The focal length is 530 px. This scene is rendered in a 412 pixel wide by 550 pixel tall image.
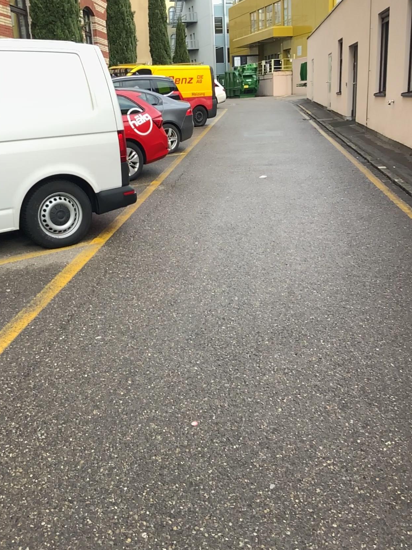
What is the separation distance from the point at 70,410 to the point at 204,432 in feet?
2.20

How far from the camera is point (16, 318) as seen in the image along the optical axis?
11.7ft

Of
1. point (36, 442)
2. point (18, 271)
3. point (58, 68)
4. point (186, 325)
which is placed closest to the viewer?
point (36, 442)

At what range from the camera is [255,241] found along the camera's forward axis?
4.86 m

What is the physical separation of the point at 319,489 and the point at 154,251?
2.98 metres

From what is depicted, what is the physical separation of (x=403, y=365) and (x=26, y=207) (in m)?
3.43

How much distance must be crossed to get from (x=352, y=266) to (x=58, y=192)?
2.69m

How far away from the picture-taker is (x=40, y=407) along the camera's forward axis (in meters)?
2.60

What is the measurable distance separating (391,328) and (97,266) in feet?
7.87

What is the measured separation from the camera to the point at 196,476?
215cm

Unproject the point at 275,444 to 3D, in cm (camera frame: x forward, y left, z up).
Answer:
(231, -30, -73)

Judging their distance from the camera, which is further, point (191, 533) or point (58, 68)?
point (58, 68)

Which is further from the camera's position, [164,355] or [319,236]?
[319,236]

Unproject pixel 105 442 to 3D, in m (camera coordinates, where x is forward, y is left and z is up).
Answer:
(2.35, 0.45, -0.74)

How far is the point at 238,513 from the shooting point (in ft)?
6.42

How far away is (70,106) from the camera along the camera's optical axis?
16.0 feet

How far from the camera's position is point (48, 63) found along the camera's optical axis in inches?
184

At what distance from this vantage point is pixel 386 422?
245cm

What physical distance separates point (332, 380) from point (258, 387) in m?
0.40

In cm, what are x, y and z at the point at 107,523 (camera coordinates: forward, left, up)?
(193, 36, -90)

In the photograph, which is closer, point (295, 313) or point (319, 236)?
point (295, 313)

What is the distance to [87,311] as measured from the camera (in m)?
3.65

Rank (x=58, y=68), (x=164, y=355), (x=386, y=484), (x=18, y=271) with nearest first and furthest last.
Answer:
(x=386, y=484) < (x=164, y=355) < (x=18, y=271) < (x=58, y=68)
